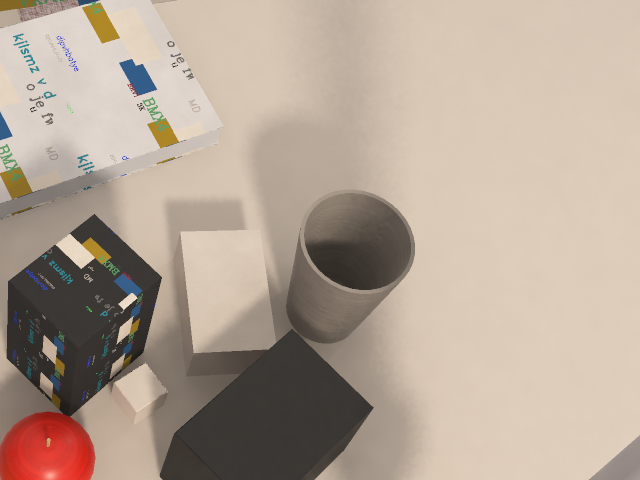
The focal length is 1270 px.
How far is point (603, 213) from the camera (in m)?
1.111
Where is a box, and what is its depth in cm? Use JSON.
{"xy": [270, 421], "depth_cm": 85.2}
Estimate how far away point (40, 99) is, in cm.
101.0
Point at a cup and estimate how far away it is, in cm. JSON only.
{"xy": [351, 258], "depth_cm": 98.8}
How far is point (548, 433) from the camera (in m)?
0.995
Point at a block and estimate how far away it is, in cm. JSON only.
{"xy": [222, 301], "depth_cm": 93.9}
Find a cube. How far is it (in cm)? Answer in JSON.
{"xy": [139, 393], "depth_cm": 90.7}
